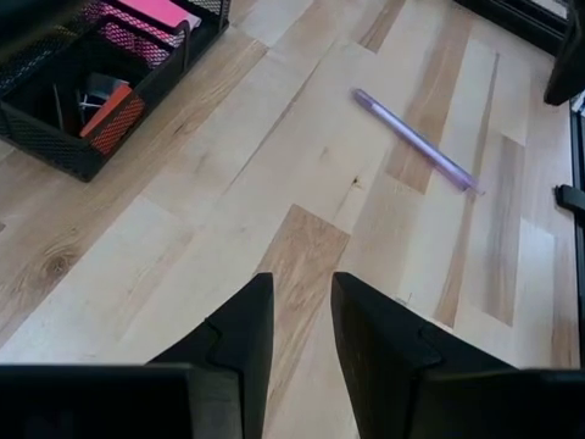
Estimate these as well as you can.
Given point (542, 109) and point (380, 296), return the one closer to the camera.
Point (380, 296).
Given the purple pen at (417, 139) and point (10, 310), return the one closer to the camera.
Point (10, 310).
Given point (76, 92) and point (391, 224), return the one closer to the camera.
Point (76, 92).
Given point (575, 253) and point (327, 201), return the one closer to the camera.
Point (327, 201).
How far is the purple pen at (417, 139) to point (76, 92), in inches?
Around 10.8 inches.
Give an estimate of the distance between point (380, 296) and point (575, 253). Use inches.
Around 13.5 inches.
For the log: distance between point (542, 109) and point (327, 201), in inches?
Around 13.2 inches.
